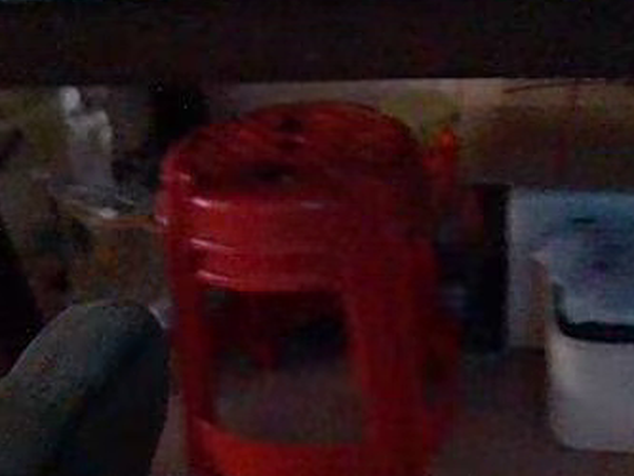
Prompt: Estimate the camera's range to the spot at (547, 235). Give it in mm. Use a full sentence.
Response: The spot at (547, 235) is at a depth of 1078 mm.

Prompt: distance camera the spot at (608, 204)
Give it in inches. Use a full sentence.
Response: The distance from the camera to the spot at (608, 204) is 41.0 in.

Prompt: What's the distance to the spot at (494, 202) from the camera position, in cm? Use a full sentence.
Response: Relative to the camera, the spot at (494, 202) sits at a depth of 112.8 cm.

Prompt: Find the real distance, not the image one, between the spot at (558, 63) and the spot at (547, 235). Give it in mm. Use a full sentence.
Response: Taking depth into account, the spot at (558, 63) and the spot at (547, 235) are 560 mm apart.

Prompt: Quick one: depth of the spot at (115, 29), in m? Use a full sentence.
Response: In camera coordinates, the spot at (115, 29) has a depth of 0.610 m.

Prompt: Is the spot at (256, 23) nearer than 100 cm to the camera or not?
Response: Yes

